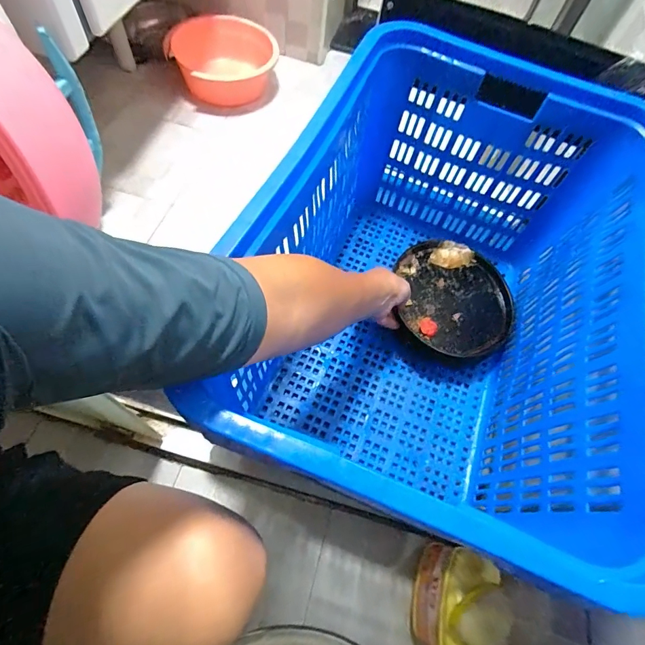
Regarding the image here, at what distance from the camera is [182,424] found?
76.4cm

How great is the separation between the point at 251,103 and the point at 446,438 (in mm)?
1147

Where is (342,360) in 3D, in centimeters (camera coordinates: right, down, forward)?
(3.6, 6.8, 69.9)

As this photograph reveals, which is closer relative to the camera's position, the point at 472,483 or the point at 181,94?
the point at 472,483

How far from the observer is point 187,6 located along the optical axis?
1248mm

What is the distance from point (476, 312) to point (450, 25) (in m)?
0.468

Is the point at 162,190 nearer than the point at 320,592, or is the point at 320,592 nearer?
the point at 320,592

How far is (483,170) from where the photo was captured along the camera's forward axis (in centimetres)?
70.5

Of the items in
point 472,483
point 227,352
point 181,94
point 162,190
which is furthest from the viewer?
point 181,94

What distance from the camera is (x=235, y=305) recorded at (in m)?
0.269

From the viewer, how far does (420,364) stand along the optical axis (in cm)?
71.4

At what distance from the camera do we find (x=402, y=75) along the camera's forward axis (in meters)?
0.635

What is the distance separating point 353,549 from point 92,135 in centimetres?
99.4

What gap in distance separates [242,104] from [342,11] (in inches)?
25.38

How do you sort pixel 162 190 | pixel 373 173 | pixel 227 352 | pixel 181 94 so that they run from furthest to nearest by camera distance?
pixel 181 94 → pixel 162 190 → pixel 373 173 → pixel 227 352

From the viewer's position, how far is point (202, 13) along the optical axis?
1.258m

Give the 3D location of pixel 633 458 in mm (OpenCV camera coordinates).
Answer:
(290, 127, 363)

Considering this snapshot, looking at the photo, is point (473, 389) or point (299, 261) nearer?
point (299, 261)

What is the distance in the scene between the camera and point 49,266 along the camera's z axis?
172 mm

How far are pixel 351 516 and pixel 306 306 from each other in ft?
1.764

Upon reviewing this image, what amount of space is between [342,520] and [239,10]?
1498 mm

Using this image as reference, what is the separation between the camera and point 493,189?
0.730 metres

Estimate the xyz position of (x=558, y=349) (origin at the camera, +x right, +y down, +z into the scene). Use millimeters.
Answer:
(325, 37, 535)
